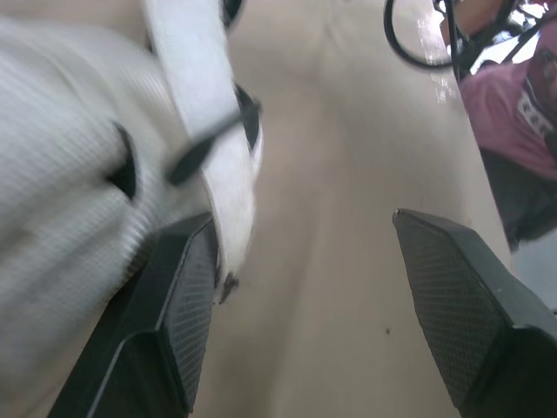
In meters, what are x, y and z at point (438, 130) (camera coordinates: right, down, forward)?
(0.105, -0.051, 0.226)

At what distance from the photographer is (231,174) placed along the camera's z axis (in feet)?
0.29

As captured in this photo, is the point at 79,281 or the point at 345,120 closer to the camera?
the point at 79,281

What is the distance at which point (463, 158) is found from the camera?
217 millimetres

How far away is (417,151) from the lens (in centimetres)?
20.9

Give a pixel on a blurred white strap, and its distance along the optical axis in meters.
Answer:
(193, 65), 0.081 meters

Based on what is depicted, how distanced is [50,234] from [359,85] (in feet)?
0.69

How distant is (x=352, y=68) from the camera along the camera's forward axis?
23.6 centimetres

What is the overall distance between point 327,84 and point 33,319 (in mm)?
199

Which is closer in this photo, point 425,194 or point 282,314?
point 282,314

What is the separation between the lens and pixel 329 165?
7.04 inches

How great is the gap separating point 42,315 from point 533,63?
1.04 metres

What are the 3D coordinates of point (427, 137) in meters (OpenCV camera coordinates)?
(0.095, -0.045, 0.219)

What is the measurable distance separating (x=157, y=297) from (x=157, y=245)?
1.6cm

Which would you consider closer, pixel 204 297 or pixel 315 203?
pixel 204 297

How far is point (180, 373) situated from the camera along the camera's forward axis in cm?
6.3

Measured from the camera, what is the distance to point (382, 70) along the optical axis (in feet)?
0.81

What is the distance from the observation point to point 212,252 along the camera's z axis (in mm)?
90
